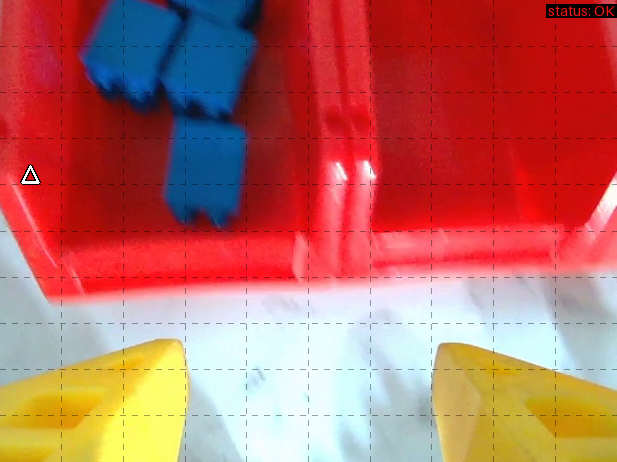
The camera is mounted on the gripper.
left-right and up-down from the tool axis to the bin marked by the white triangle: left by 0.10 m; up by 0.01 m
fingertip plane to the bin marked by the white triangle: 0.08 m
